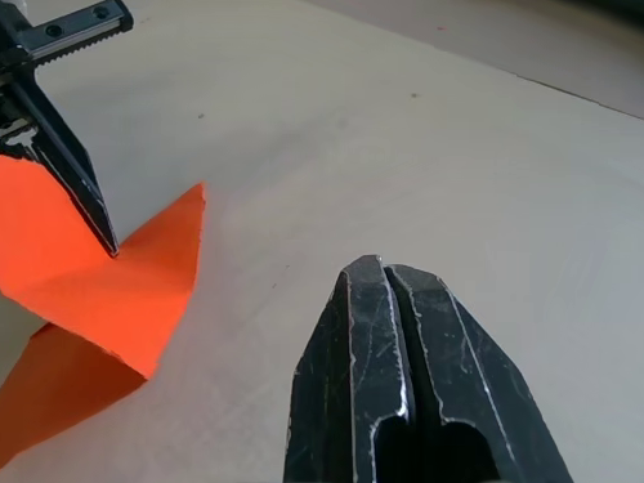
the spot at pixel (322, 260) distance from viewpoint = 20 cm
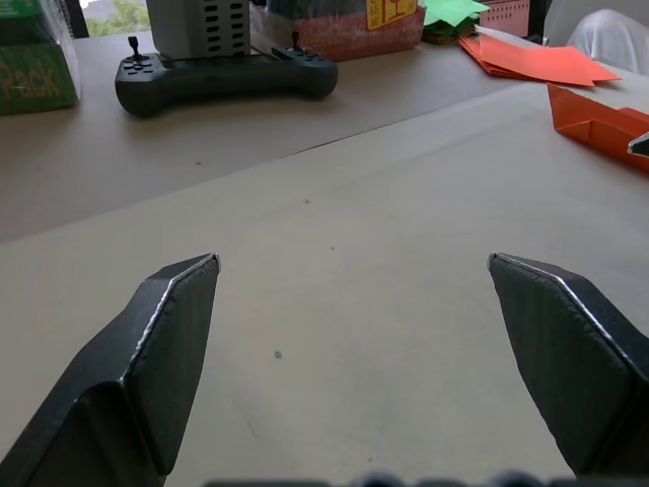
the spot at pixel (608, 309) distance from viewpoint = 7 cm
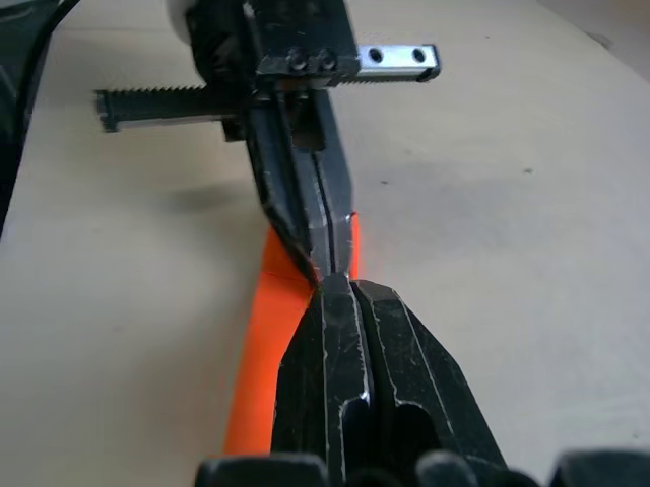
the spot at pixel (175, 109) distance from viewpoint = 13 cm
